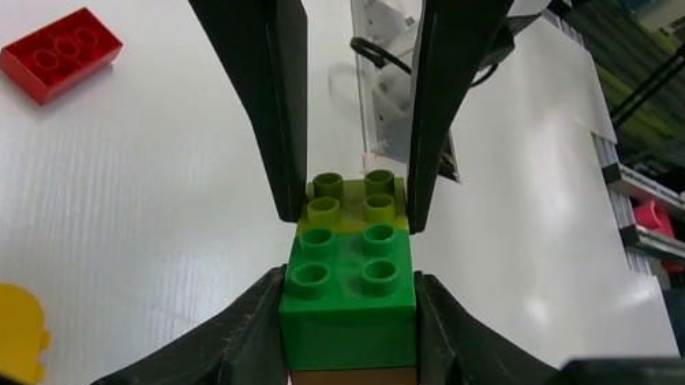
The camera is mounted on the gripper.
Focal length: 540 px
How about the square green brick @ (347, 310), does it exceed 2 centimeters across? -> yes
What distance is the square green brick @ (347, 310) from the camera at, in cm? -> approx. 12.0 centimeters
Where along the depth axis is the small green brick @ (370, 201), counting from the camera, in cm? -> approx. 15.4 centimeters
